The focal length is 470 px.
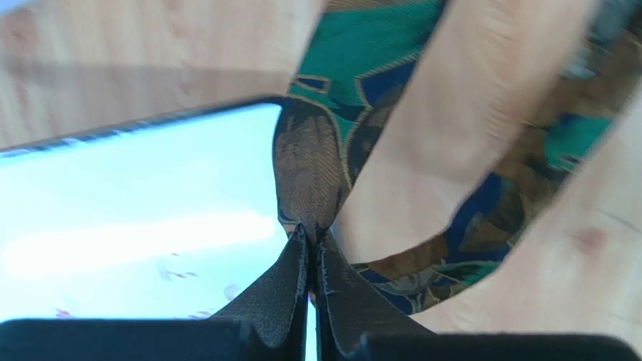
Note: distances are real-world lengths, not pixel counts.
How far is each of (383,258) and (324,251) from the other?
18.7 centimetres

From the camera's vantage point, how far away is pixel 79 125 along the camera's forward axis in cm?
38.5

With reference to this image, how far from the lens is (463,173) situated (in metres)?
0.255

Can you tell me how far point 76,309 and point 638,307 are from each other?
314 mm

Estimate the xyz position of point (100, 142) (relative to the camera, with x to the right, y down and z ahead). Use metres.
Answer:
(-0.121, -0.021, 0.254)

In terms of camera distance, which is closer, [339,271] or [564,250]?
[339,271]

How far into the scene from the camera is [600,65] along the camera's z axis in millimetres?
206

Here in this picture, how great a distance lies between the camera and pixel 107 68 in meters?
0.345

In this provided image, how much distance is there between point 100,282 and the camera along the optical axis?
274 mm

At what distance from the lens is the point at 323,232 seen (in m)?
0.136

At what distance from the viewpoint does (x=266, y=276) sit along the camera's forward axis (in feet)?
0.332

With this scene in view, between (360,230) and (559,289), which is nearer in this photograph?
(559,289)

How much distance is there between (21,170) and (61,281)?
6.9 centimetres

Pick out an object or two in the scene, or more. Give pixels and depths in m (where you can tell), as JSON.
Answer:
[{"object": "tie", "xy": [357, 58]}, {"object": "whiteboard", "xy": [66, 241], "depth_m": 0.265}]

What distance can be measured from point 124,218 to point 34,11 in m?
0.211

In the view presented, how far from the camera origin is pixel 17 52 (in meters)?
0.385

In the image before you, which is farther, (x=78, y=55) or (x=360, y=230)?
(x=78, y=55)

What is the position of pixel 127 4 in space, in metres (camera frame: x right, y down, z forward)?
(-0.132, -0.120, 0.314)
